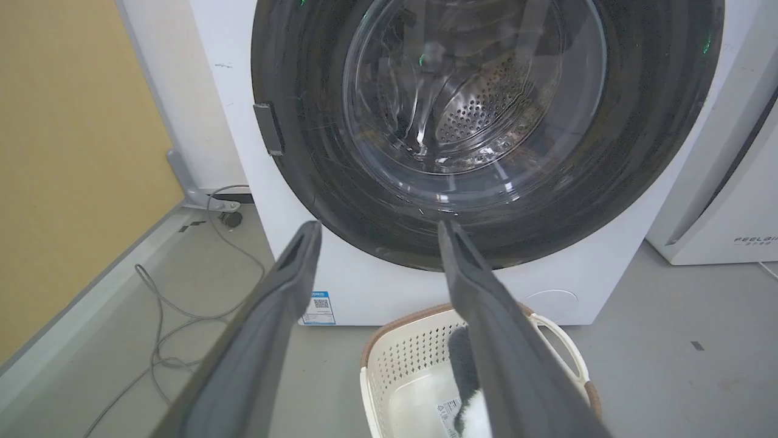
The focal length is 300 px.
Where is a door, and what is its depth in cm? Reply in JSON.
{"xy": [657, 140], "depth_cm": 32.9}
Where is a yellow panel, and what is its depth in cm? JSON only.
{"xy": [67, 157], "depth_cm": 65.3}
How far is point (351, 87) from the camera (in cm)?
37.0
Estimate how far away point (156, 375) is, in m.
0.598
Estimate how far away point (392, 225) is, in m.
0.437
